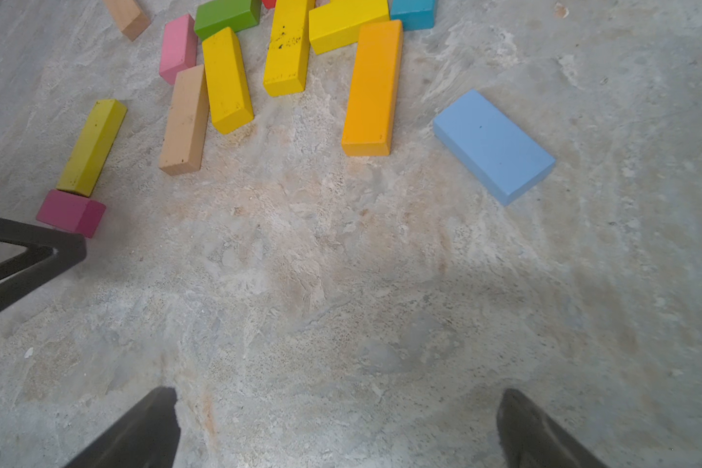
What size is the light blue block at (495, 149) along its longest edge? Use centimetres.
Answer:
6.2
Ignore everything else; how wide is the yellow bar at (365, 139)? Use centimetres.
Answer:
3.1
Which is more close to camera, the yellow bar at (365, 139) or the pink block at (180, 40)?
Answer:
yellow bar
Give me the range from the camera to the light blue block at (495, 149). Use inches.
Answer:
6.9
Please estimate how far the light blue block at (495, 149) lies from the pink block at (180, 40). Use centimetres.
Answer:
29.4
